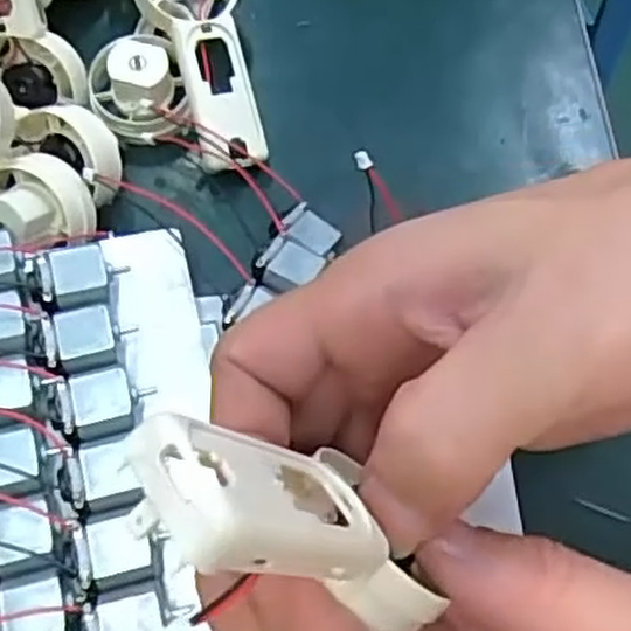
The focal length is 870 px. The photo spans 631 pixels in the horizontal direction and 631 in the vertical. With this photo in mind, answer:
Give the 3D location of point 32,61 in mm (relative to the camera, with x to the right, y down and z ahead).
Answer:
(-101, -91, 300)

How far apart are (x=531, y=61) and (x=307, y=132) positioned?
96mm

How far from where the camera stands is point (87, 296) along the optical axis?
0.26m

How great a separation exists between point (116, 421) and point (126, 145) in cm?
11.9

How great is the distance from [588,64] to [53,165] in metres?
0.21

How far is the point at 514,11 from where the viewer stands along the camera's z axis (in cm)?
35.4

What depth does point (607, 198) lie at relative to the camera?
0.586 feet

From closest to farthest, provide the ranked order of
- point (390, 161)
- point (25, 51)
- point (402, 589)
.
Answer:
1. point (402, 589)
2. point (25, 51)
3. point (390, 161)

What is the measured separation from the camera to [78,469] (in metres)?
0.24

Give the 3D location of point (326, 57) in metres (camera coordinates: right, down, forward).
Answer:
(0.004, -0.104, 0.343)

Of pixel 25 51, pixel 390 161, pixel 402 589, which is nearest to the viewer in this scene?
pixel 402 589

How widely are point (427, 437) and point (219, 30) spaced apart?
0.21 meters

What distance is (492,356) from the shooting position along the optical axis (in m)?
0.16

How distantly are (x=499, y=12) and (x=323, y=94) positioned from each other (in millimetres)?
85

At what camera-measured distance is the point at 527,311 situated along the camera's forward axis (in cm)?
15.7

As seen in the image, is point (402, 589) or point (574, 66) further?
point (574, 66)

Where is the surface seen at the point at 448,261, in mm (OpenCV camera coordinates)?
(27, -11, 177)

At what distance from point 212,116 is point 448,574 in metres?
0.19

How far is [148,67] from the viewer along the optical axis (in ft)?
1.00

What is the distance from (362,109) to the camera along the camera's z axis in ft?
1.11

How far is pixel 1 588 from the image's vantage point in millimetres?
228
